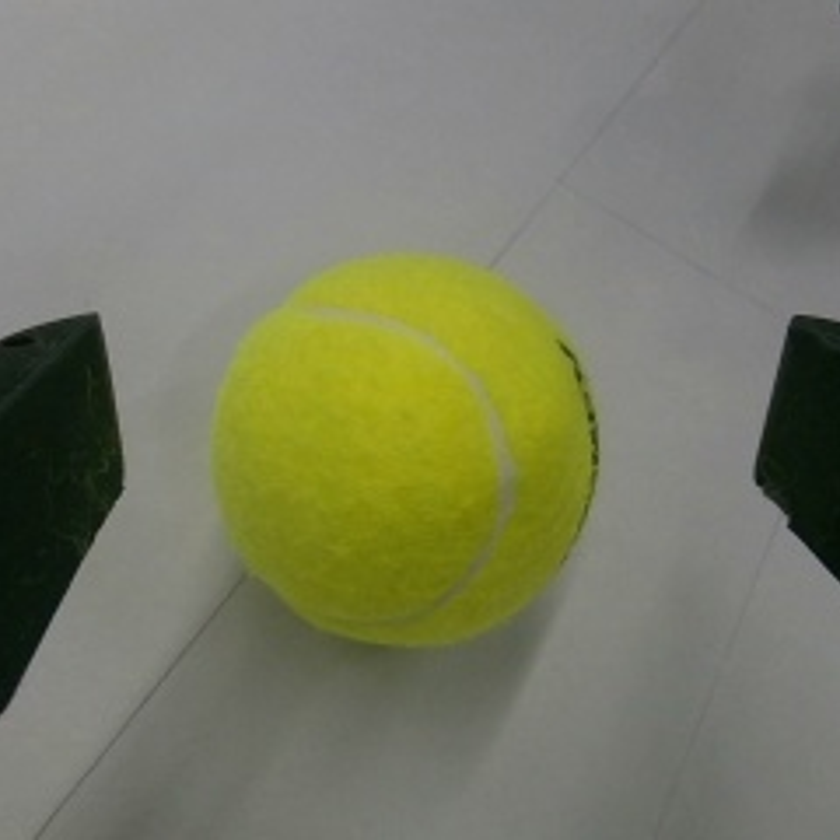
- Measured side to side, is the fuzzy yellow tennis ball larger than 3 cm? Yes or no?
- Yes.
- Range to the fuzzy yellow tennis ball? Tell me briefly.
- Somewhere near 10.2 cm.
